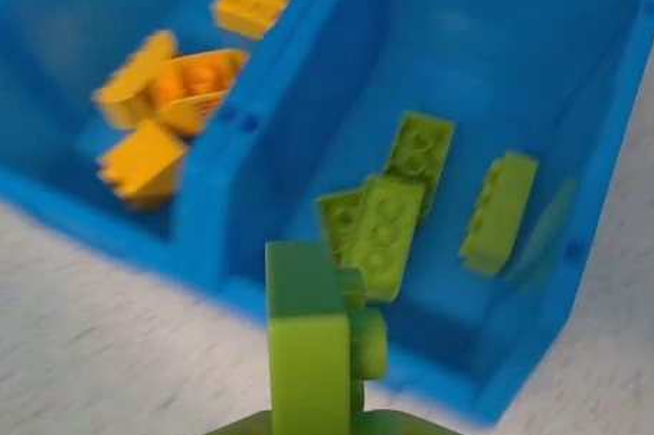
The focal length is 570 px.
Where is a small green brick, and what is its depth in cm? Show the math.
Pixel: (389, 205)
Edges: (354, 230), (409, 245)
Apparent span = √((409 - 354)² + (245 - 230)²) = 57 px
True span ≈ 3.1 cm
Depth = focal length · true span / apparent span = 570 · 3.1 / 57 = 31.0 cm
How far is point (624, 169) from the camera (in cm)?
35.6
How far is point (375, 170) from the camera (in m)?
0.353
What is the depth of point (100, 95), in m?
0.339
